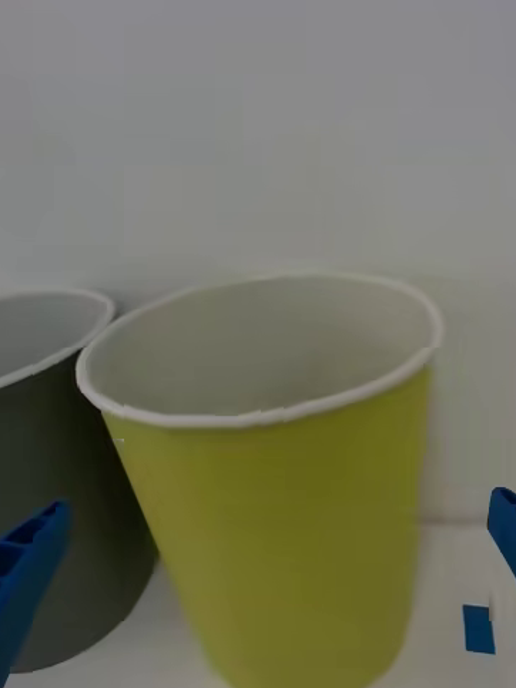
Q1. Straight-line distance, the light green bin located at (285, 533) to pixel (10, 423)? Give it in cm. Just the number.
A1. 16.6

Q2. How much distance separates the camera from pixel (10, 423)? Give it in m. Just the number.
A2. 0.319

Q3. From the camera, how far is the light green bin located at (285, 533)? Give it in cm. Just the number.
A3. 27.4

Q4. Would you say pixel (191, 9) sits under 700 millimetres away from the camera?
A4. Yes

